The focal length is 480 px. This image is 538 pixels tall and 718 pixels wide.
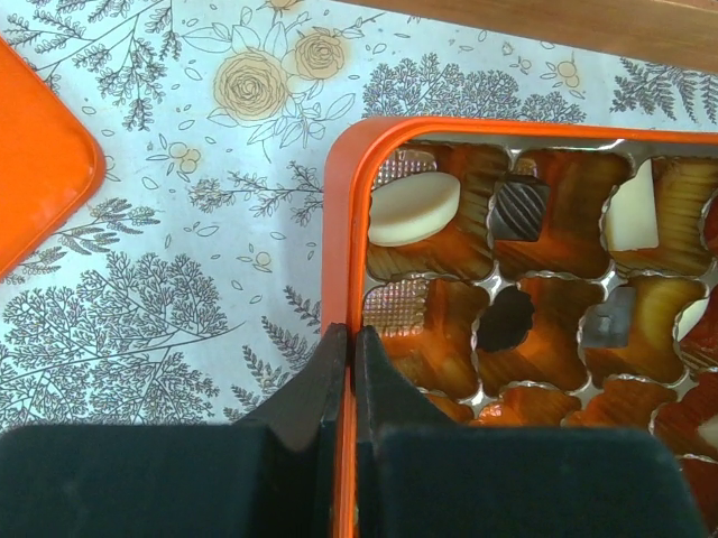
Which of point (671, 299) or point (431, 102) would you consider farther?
point (431, 102)

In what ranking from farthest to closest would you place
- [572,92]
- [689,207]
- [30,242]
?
[572,92] → [30,242] → [689,207]

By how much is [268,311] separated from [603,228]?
0.159 metres

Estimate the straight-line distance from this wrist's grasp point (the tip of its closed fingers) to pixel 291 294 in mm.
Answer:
108

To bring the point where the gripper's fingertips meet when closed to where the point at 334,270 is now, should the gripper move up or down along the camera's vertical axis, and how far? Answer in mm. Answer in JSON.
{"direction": "up", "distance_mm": 20}

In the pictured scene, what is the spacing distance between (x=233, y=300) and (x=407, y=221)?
120 mm

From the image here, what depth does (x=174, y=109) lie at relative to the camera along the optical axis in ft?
0.829

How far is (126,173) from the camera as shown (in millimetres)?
248

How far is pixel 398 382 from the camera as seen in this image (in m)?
0.097

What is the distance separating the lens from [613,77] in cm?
27.8

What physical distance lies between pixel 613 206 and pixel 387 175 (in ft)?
0.285

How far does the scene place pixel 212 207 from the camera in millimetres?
251

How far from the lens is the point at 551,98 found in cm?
27.3

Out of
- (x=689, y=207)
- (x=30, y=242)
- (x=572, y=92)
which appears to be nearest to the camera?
(x=689, y=207)

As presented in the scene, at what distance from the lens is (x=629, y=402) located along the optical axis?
0.680 ft

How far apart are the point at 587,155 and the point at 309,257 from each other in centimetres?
13.9

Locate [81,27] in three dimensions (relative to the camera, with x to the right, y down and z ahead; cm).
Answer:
(-14.5, -12.6, 25.1)

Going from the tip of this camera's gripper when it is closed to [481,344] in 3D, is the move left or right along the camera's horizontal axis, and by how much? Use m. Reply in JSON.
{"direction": "right", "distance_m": 0.052}

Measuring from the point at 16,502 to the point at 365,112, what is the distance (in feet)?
0.832

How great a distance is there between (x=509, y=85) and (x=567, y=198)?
115 millimetres

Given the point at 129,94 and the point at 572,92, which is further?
the point at 572,92

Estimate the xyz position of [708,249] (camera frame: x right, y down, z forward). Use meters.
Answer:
(0.135, -0.008, 0.185)

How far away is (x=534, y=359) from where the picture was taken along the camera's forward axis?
201 millimetres

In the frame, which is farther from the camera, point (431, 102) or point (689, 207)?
point (431, 102)

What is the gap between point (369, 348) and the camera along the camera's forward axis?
0.119 m

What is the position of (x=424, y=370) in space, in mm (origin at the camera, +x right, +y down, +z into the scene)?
(26, 40, 190)

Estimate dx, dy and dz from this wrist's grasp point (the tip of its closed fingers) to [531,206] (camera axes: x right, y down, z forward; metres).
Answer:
(0.068, -0.044, 0.037)
